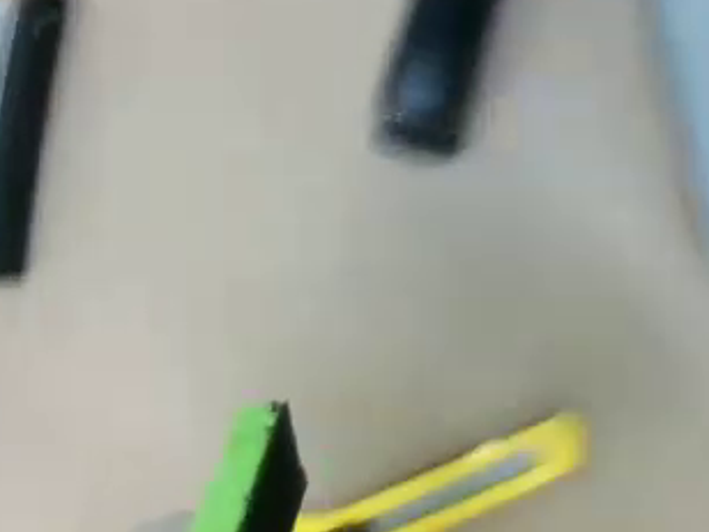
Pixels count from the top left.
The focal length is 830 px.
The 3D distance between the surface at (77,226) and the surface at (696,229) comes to 24.8 centimeters.
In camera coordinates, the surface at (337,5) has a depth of 31.7 centimeters.
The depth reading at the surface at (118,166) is 33.2 centimeters.
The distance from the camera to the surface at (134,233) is 33.2 centimeters.
